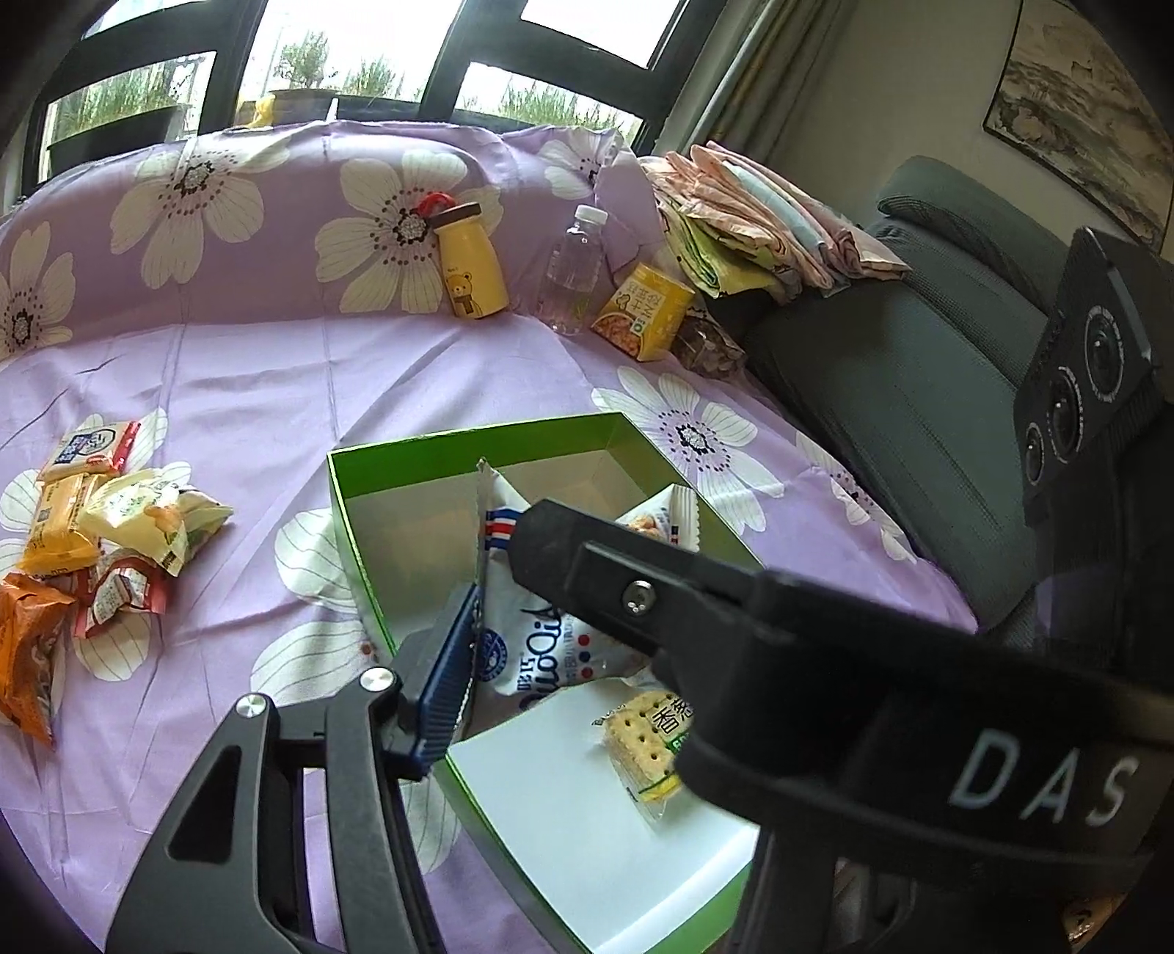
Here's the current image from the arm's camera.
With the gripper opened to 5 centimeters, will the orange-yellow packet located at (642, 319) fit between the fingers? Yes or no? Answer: no
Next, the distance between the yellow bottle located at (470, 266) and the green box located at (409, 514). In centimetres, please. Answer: approx. 33.4 centimeters
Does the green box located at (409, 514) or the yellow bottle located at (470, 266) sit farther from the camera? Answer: the yellow bottle
